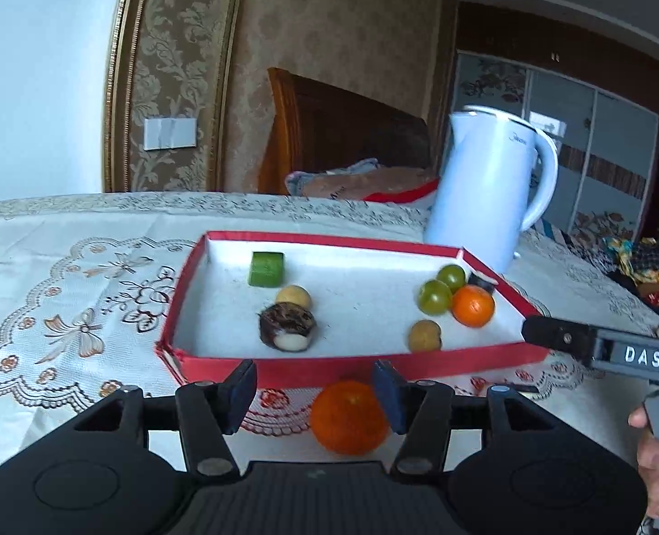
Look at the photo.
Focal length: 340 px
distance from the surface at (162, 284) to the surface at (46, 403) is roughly 166 millimeters
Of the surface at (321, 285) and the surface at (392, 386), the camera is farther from the surface at (321, 285).
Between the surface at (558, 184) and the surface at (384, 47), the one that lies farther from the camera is the surface at (558, 184).
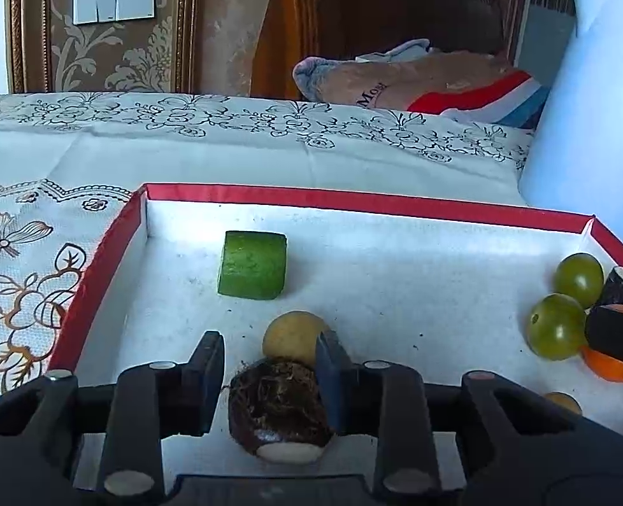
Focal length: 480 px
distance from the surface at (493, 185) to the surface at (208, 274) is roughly 294 millimeters
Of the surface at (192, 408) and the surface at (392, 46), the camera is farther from the surface at (392, 46).
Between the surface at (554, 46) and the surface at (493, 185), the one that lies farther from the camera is the surface at (554, 46).
